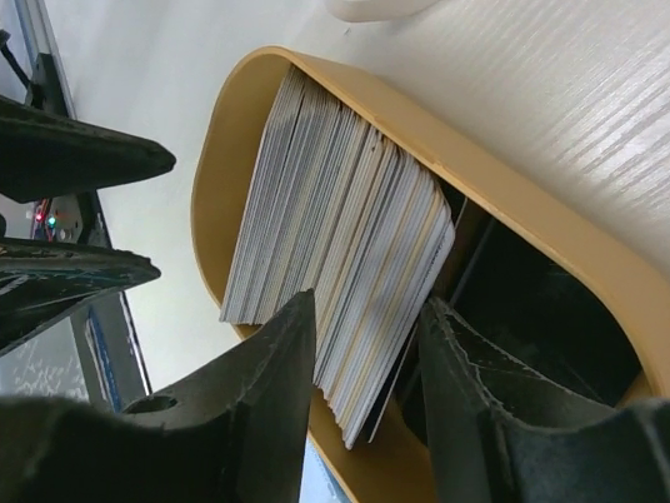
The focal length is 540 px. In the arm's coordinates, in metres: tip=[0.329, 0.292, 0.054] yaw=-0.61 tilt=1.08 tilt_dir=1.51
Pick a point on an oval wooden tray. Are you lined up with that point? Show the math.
Oval wooden tray: at (544, 219)
Where the gripper would land, going straight down: (397, 295)
Gap right in the picture: about 0.043 m
Gap up in the picture: about 0.022 m
Picture right, in the arm's axes = (cos(yaw), sin(yaw)) = (cos(-0.61), sin(-0.61)) = (0.820, -0.573)
Picture up, in the arm's axes = (-sin(yaw), cos(yaw)) = (0.573, 0.820)
Move = gap right * picture right + gap up * picture up = 0.043 * (0.820, -0.573) + 0.022 * (0.573, 0.820) = (0.048, -0.007) m
Target = tip + move = (0.329, 0.292) + (0.048, -0.007) = (0.377, 0.285) m
Length of the move = sqrt(0.048^2 + (-0.007)^2) = 0.049 m
Lined up (within 0.02 m)? 0.049 >= 0.02, so no
